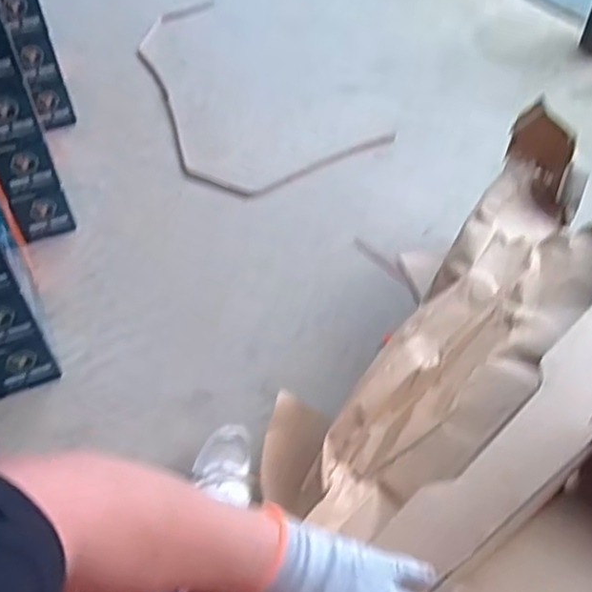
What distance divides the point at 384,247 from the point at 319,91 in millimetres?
443

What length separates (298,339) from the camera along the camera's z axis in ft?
3.265

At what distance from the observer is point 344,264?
108.8 cm

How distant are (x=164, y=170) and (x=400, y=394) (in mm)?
662

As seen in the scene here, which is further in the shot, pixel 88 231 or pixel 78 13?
pixel 78 13

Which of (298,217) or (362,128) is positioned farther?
(362,128)

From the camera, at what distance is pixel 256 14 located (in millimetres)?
1581

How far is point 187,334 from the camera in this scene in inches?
38.83

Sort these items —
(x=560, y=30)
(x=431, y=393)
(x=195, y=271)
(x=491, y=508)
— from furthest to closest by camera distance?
(x=560, y=30) → (x=195, y=271) → (x=431, y=393) → (x=491, y=508)

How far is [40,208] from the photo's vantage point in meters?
1.087

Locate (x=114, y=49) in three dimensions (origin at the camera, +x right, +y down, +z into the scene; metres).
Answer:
(-0.388, -0.528, 1.475)

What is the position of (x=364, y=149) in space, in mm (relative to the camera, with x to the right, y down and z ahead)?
(127, -272, 1269)

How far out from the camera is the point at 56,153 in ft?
4.144

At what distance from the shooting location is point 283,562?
1.452 ft

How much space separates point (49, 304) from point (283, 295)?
0.366m

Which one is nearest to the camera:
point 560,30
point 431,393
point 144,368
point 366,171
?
point 431,393

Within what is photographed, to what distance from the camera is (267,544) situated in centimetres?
42.5

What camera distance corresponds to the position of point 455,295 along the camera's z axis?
845 mm

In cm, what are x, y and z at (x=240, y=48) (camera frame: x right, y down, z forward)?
(-12.0, -53.9, 149.5)

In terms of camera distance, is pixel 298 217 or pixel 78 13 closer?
pixel 298 217

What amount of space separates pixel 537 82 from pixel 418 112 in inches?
10.20

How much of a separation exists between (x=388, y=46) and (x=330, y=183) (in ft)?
1.439

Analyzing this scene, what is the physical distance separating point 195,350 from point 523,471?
0.504 m
